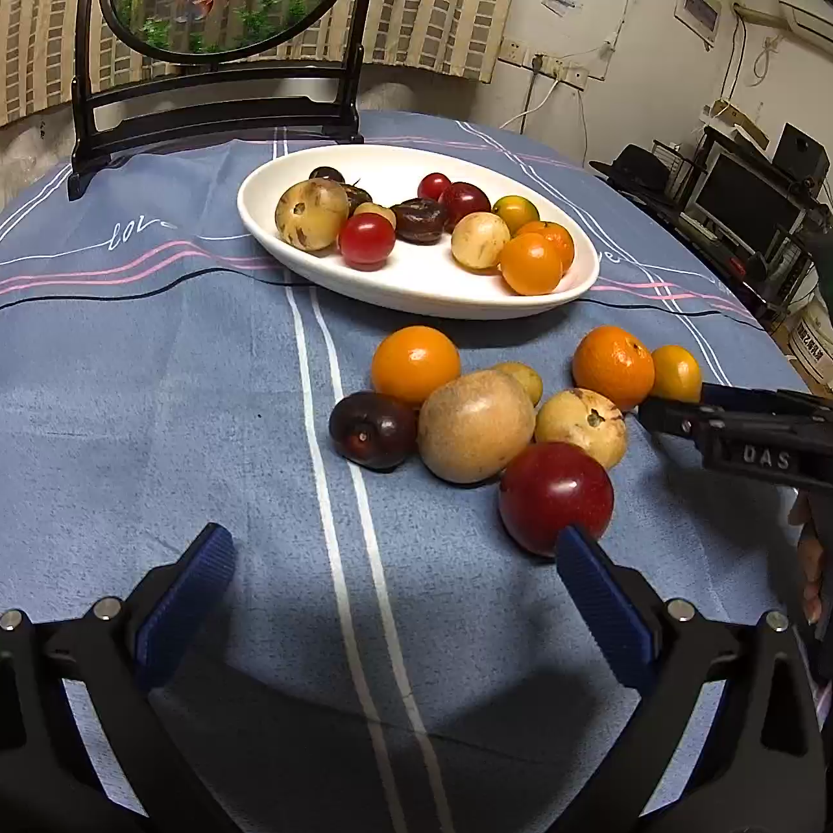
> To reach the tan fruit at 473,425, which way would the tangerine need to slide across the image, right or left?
left
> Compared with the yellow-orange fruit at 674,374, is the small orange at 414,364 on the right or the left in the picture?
left
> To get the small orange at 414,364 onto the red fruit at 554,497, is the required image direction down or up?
down
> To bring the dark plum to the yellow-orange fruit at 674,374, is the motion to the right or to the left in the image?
right
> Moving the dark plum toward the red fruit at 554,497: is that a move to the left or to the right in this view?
right
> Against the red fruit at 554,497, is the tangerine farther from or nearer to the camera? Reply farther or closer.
farther
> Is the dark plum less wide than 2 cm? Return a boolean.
false
